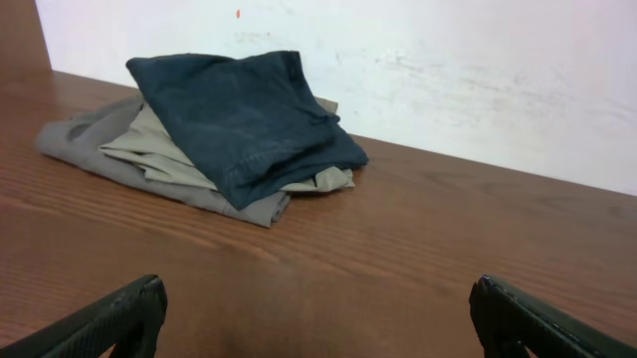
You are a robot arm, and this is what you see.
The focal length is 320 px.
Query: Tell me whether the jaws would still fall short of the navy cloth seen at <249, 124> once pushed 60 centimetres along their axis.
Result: no
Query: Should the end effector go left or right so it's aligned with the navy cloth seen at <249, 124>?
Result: left
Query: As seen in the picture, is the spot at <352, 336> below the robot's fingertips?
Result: yes
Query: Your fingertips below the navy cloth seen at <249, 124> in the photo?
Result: yes
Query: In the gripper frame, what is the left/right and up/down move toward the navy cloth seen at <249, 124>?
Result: 9.1 centimetres left; 4.5 centimetres down
